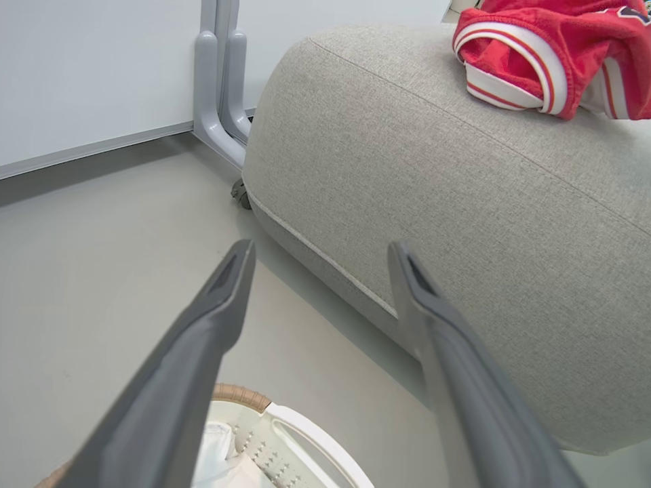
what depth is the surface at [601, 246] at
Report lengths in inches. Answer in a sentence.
I'd estimate 10.4 inches.
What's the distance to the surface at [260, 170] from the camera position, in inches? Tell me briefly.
Close to 16.8 inches.
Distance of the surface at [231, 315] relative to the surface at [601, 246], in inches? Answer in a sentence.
It's about 12.0 inches.
